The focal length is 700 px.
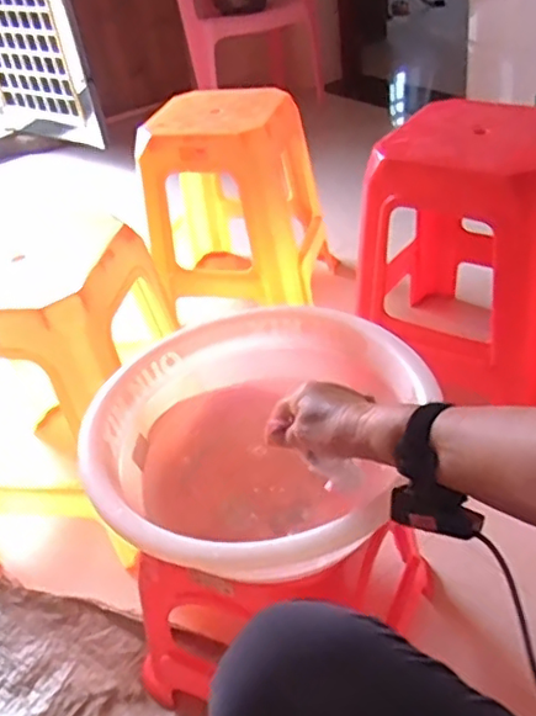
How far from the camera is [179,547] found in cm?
64.2

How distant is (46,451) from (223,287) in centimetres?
50.1

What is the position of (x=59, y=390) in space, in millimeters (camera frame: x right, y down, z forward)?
(-285, 43, 969)

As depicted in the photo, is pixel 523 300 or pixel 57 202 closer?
pixel 523 300

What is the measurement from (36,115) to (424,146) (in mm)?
1948

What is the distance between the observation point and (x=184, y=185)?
1715 mm

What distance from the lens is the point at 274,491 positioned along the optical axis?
2.604ft

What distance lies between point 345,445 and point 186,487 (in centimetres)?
29.0

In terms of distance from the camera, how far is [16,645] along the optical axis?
1.065 m

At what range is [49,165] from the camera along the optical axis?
8.258 feet

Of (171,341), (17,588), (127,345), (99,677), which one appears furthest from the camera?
(127,345)

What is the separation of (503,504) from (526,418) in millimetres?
65

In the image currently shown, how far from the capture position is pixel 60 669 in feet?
3.373

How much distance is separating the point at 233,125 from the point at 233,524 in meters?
0.899

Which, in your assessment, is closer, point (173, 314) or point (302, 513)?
point (302, 513)

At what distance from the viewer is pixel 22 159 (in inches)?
102.76

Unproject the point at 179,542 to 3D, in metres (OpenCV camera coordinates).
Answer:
(-0.080, 0.166, 0.641)

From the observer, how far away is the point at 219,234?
5.955 feet

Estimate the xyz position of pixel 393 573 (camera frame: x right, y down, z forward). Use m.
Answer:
(0.189, 0.322, 1.060)

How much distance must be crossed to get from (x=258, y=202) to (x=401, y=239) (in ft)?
1.134

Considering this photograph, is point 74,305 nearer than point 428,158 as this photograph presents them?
Yes

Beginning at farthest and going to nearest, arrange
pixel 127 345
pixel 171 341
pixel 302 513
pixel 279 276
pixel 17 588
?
pixel 279 276, pixel 127 345, pixel 17 588, pixel 171 341, pixel 302 513

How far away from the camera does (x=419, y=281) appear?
159.6 cm
